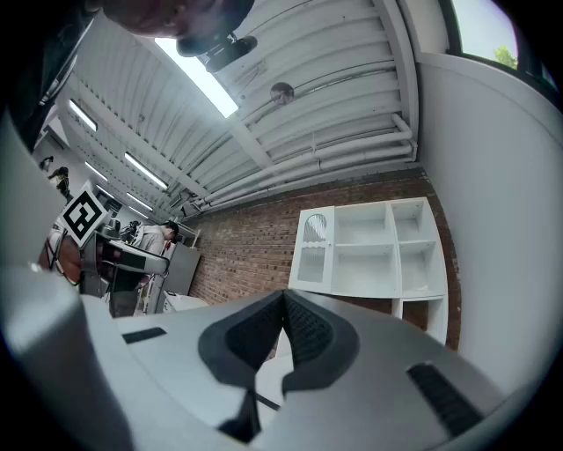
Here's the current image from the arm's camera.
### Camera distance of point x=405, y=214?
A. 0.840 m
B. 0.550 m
A.

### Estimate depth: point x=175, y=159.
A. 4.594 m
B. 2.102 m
B.

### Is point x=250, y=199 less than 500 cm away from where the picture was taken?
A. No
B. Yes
B.

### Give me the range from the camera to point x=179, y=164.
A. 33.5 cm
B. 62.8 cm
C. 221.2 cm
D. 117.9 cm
C.

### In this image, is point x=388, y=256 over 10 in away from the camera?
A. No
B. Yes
B.

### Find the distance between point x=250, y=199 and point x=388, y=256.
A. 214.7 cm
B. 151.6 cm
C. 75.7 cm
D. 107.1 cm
A.

